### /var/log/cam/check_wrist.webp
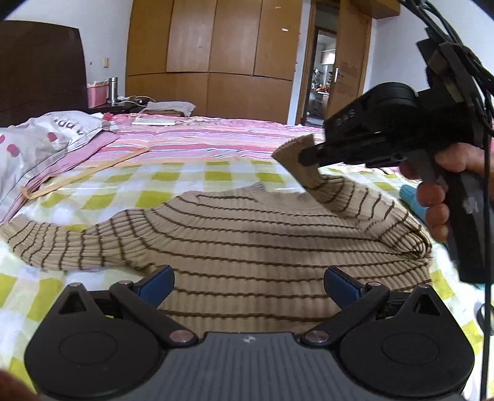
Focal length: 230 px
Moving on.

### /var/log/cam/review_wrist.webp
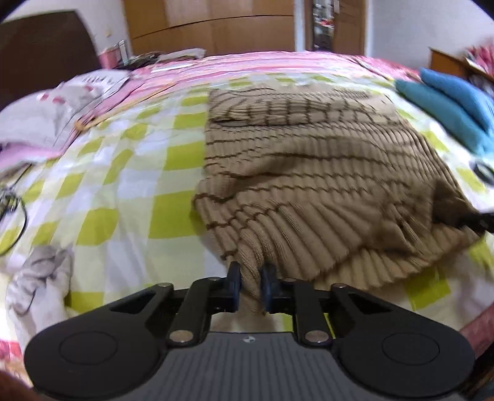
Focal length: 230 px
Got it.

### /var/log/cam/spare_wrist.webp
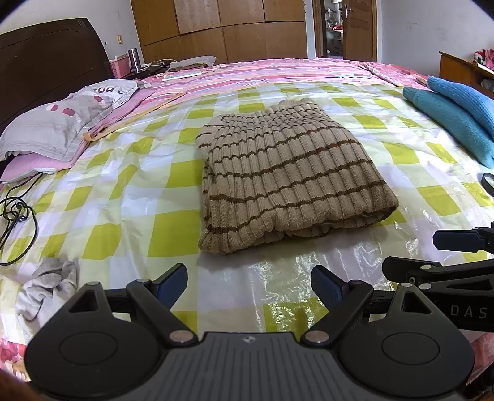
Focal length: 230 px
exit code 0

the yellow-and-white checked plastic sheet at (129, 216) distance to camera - 26 cm
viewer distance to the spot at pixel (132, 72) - 134 cm
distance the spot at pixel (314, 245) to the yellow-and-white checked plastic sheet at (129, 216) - 21 cm
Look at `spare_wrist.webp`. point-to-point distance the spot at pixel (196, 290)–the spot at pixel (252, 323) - 6 cm
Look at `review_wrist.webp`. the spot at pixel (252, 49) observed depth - 199 cm
